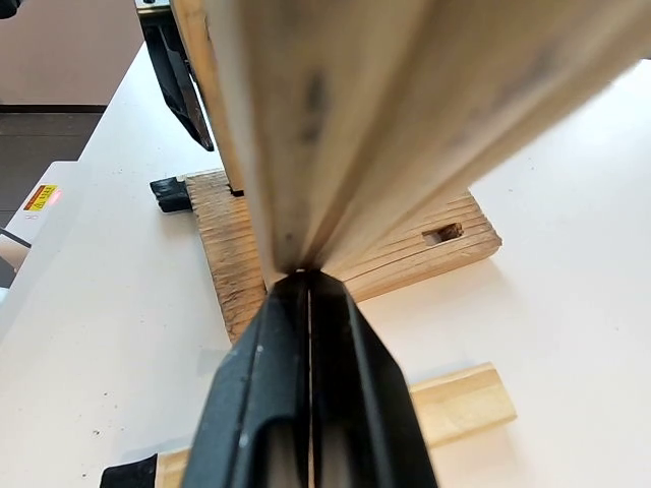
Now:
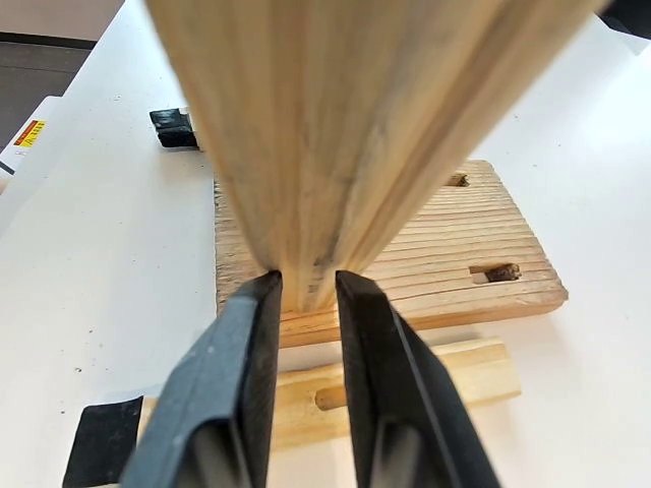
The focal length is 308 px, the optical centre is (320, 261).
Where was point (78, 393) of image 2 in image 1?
[97, 456]
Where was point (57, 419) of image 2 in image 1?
[79, 482]
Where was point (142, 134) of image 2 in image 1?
[144, 203]
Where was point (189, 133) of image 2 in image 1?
[186, 198]
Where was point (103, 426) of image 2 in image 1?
[122, 486]
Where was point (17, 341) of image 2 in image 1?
[39, 409]
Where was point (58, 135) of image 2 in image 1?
[67, 211]
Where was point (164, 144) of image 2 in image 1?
[164, 210]
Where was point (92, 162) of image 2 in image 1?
[99, 232]
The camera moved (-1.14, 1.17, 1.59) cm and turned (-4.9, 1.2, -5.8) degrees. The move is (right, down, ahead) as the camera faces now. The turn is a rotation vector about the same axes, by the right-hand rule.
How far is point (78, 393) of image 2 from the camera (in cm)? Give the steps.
Match in image 1: (97, 456)
Lens distortion: small
Corrected for the turn = (97, 456) rotated by (4.9, -1.2, 5.8) degrees = (81, 401)
Parallax in y = 401 − 393 = 8 px, too small to triangulate
Depth ≈ 16.3 cm
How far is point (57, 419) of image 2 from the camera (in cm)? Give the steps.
Match in image 1: (79, 482)
Lens distortion: small
Corrected for the turn = (79, 482) rotated by (4.9, -1.2, 5.8) degrees = (62, 423)
Parallax in x = 62 − 57 = 5 px, too small to triangulate
Depth ≈ 15.6 cm
